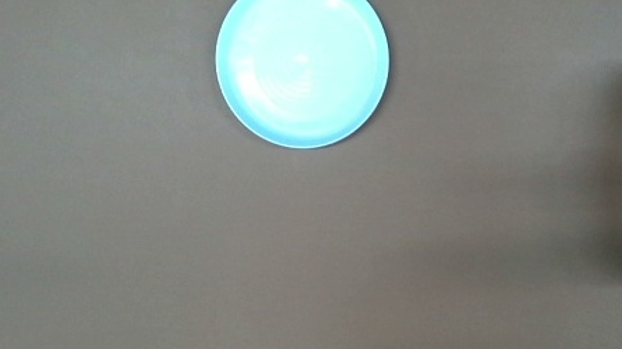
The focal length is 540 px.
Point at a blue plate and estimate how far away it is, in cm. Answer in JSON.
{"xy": [301, 60], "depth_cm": 58.2}
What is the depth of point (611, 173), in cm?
60.6
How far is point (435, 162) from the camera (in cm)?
60.5
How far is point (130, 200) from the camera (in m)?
0.61
